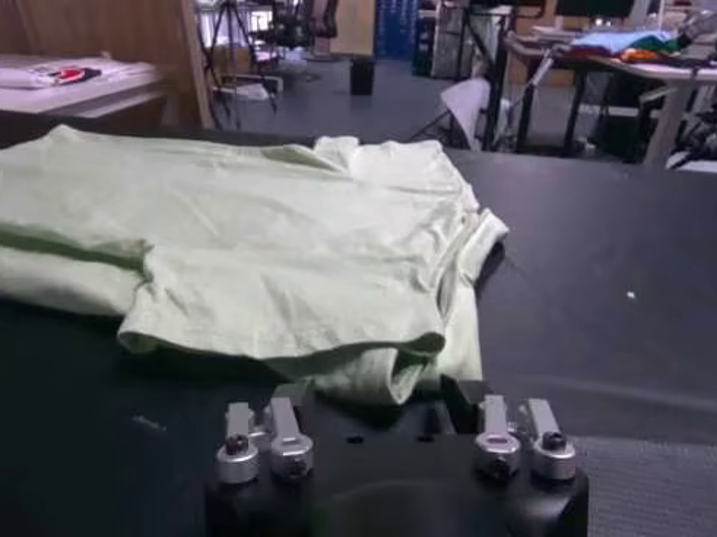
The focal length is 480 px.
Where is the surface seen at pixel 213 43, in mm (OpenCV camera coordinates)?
(-1434, -2230, 4762)

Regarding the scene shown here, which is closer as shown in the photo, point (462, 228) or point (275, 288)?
point (275, 288)

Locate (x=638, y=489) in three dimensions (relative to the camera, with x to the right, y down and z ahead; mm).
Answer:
(119, 94, 202)

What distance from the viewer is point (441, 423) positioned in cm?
25.1

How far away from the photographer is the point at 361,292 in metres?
0.287

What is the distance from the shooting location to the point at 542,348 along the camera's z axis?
28.1 cm

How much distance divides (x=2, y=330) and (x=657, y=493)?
14.02 inches

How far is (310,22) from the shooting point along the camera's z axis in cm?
636.4

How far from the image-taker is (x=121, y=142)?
585 mm

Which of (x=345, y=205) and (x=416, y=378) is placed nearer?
(x=416, y=378)

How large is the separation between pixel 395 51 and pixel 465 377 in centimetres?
777.6

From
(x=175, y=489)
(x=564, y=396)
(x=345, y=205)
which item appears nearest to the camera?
(x=175, y=489)

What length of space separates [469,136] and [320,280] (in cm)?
301.1

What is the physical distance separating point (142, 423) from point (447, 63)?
21.677 feet

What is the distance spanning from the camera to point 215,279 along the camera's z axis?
29.1 centimetres

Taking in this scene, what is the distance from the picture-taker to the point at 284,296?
0.920 feet

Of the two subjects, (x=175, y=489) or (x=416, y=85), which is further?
(x=416, y=85)

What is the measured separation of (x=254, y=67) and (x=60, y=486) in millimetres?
5551

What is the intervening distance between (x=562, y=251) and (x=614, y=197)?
0.504ft

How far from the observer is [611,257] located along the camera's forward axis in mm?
378

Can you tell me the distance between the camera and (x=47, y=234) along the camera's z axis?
328 millimetres

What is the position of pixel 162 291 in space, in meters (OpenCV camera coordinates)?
(-0.113, 0.013, 0.275)

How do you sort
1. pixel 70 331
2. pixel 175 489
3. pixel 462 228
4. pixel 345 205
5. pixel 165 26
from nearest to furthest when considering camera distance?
1. pixel 175 489
2. pixel 70 331
3. pixel 462 228
4. pixel 345 205
5. pixel 165 26
